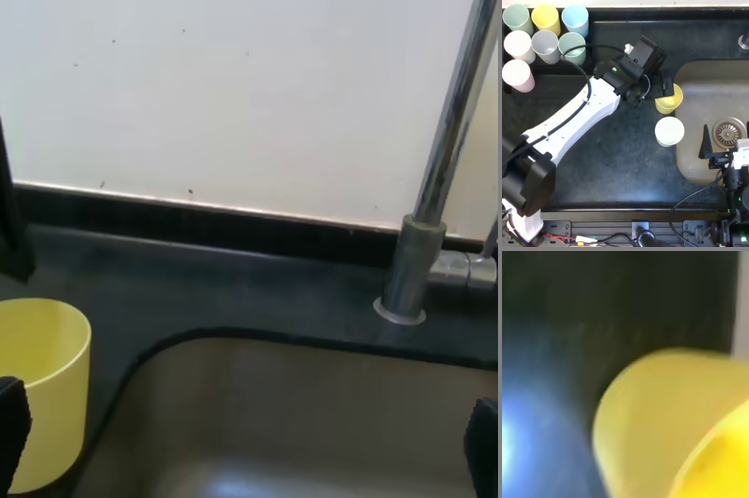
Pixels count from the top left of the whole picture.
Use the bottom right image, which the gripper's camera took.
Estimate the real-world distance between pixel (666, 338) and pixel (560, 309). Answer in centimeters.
approx. 4.1 cm

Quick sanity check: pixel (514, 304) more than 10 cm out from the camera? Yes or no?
yes

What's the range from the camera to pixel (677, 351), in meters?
approx. 0.185 m

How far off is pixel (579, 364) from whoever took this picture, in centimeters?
approx. 18.0 cm

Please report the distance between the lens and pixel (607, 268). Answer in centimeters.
approx. 17.8 cm

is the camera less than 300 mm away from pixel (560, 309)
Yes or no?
yes

